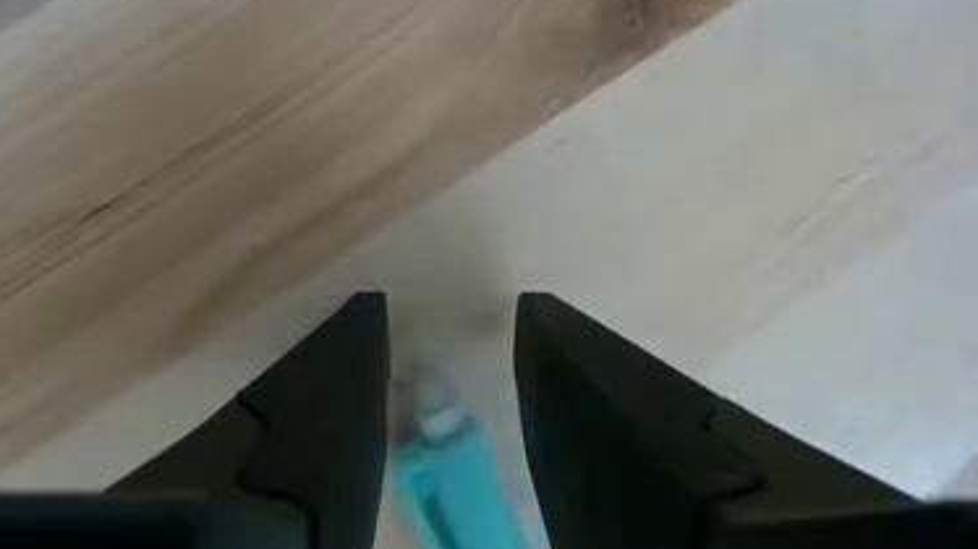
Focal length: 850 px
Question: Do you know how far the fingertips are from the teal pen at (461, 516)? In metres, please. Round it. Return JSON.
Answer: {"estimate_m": 0.02}

